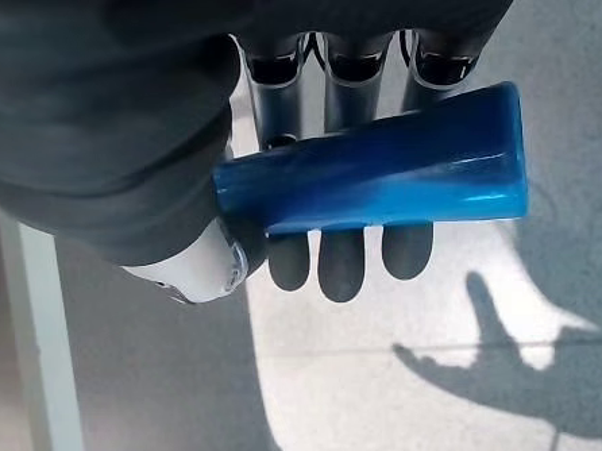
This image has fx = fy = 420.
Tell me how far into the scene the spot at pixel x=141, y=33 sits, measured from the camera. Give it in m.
0.048 m

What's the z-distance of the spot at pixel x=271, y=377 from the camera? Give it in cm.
52.1 cm

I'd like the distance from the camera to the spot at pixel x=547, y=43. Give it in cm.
42.6 cm

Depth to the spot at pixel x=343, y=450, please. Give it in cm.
49.1 cm

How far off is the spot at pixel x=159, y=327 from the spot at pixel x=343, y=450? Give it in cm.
29.0 cm

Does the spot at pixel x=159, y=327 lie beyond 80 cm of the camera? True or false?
false

